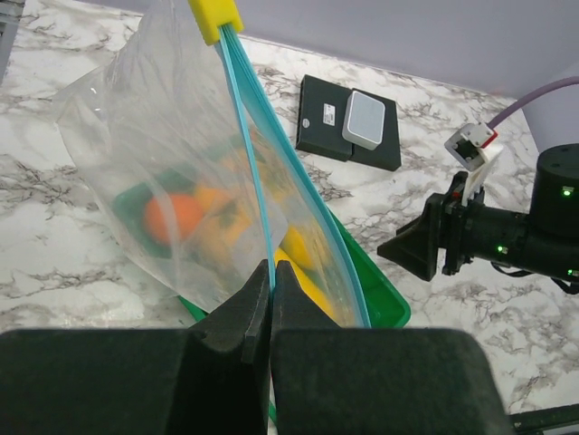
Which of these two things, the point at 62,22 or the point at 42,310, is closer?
the point at 42,310

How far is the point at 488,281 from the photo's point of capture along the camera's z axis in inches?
26.25

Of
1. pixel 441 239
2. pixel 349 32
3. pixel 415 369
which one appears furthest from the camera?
pixel 349 32

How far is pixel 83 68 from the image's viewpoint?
55.5 cm

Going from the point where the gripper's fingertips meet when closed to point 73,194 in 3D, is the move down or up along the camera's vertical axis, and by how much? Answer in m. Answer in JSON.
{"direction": "up", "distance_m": 0.056}

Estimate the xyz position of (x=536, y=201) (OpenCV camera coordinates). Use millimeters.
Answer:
(214, -18, 309)

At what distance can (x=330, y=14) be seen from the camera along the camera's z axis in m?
0.68

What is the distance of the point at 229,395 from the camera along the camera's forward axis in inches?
2.13

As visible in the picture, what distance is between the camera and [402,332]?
0.03 m

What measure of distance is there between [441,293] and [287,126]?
406 millimetres

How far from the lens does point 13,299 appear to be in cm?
41.4

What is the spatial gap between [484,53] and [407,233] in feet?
2.07

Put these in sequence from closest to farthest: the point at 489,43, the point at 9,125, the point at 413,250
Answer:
1. the point at 413,250
2. the point at 9,125
3. the point at 489,43

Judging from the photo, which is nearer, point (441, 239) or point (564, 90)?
point (441, 239)

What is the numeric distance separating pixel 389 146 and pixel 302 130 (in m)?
0.18

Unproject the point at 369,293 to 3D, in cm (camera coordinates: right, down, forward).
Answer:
(12.0, 11.0, 55.1)

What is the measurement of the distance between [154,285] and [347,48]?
615mm

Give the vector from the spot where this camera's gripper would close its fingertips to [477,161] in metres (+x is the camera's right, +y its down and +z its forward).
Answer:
(0.188, -0.078, 0.196)

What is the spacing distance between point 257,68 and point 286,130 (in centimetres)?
14.4

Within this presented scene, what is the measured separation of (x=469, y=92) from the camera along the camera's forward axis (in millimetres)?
879

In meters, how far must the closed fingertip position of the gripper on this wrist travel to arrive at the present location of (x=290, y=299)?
0.05

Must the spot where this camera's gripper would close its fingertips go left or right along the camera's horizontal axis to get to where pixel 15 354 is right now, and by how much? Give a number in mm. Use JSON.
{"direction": "left", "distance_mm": 18}

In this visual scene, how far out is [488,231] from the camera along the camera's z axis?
355 millimetres

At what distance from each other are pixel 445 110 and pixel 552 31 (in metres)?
0.26

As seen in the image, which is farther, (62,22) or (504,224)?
(62,22)

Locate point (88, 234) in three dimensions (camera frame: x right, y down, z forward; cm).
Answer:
(-27.2, 1.6, 46.7)

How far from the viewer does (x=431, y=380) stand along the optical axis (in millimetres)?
30
